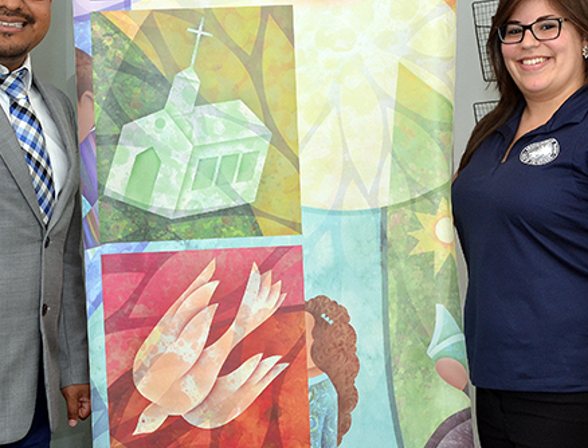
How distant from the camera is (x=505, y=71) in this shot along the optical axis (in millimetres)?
1643

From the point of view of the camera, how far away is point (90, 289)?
158 centimetres

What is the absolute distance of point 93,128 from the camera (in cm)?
157

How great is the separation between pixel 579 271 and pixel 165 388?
0.74 meters

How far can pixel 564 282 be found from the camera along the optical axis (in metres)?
1.45

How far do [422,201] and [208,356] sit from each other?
476 millimetres

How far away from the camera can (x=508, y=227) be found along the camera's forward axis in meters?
1.49

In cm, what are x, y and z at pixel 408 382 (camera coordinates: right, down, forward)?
(21, 29, 162)

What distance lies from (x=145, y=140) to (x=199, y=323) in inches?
13.4

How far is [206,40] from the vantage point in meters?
1.57

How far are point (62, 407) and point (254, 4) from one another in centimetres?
87

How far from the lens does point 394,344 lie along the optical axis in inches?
63.8

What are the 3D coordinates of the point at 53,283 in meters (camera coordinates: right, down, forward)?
(-0.45, 0.11, 1.67)

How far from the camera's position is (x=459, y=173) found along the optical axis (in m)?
1.67

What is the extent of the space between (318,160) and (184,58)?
30 centimetres

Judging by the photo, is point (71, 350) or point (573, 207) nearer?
point (573, 207)

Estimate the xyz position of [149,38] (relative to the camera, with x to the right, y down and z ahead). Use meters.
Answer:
(-0.26, -0.33, 1.56)

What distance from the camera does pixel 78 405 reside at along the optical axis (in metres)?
1.81

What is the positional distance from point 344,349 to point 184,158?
448 millimetres
